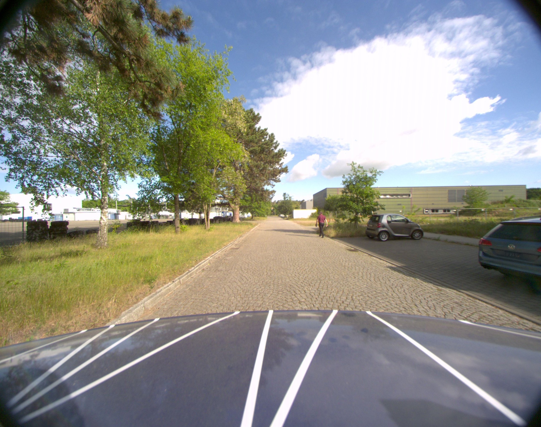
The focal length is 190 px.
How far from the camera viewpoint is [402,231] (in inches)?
415

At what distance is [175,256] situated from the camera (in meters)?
6.55

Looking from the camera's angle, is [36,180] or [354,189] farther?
[354,189]

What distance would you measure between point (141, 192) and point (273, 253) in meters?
11.4

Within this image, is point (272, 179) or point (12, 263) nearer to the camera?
point (12, 263)

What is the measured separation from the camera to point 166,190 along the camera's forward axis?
13.4 metres

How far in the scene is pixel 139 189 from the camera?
1319cm

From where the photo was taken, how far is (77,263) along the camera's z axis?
19.3ft

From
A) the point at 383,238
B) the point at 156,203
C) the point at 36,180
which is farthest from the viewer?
the point at 156,203

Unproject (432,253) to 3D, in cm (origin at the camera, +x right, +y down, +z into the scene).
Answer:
(666, 157, 786)

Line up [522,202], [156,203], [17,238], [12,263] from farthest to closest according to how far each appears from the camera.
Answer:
1. [522,202]
2. [17,238]
3. [156,203]
4. [12,263]

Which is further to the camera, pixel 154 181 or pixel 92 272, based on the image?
pixel 154 181

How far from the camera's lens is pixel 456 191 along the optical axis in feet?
213

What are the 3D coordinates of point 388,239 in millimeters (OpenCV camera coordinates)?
(6474, 1299, 10521)

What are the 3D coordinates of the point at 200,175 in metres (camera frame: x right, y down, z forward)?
(-4.78, -2.67, 12.81)

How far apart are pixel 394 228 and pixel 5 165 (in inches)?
647

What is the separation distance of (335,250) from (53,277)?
9.21 m

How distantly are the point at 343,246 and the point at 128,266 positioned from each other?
9241 millimetres

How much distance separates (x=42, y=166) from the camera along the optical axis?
716 cm

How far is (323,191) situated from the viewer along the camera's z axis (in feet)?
230

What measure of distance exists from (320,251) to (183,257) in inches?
224

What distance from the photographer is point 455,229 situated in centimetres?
1193

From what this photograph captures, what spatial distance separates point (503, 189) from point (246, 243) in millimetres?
96922
